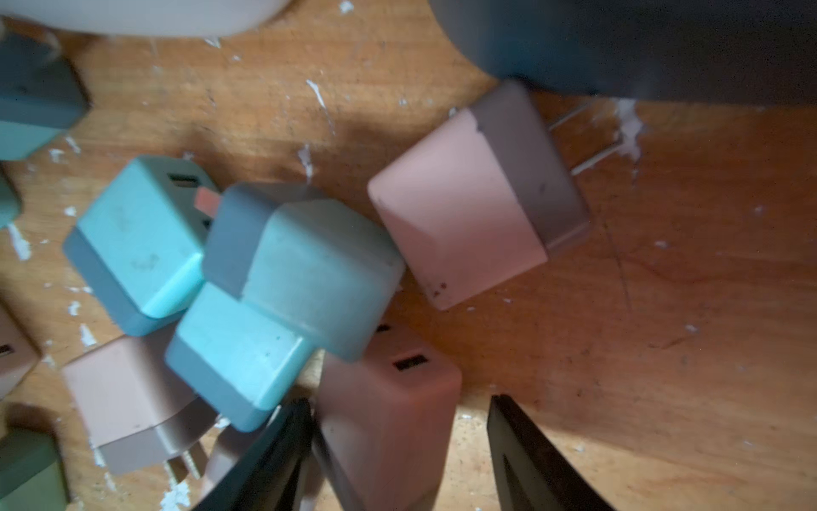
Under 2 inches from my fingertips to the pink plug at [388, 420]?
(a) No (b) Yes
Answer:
b
